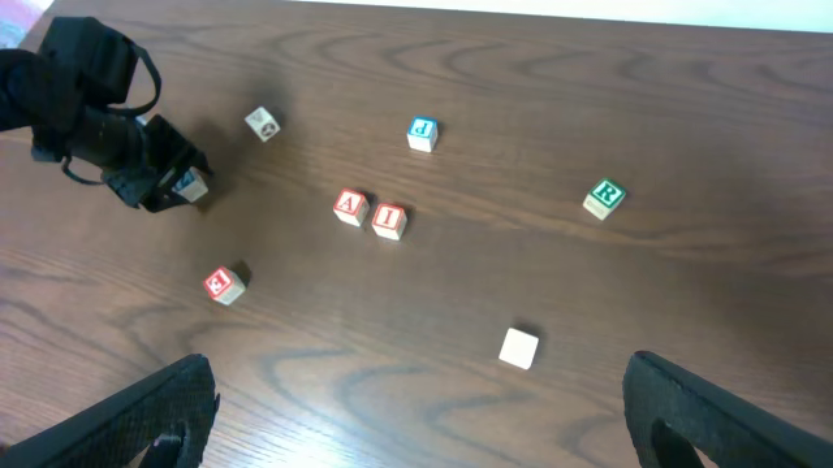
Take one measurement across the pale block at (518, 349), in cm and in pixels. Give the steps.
Physical size ≈ 3.2 cm
Opposite edges: (514, 364), (524, 333)
Size in pixels = √((524 - 514)² + (364 - 333)²) = 33 px
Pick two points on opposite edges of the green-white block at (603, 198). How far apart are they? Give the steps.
Physical size ≈ 3.9 cm
Opposite edges: (592, 212), (615, 184)
Size in pixels = √((615 - 592)² + (212 - 184)²) = 36 px
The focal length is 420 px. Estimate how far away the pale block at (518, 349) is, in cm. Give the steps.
Distance from the camera = focal length · physical size / size in pixels = 420 · 3.2 / 33 = 40.7 cm
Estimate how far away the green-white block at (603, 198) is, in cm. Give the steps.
Distance from the camera = focal length · physical size / size in pixels = 420 · 3.9 / 36 = 45.5 cm
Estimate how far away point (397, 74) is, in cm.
61.9
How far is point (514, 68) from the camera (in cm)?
59.3
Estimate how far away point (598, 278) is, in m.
0.463
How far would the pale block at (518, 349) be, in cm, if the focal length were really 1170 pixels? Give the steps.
Distance from the camera = focal length · physical size / size in pixels = 1170 · 3.2 / 33 = 113.5 cm
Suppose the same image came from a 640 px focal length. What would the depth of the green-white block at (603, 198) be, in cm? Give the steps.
Distance from the camera = focal length · physical size / size in pixels = 640 · 3.9 / 36 = 69.3 cm
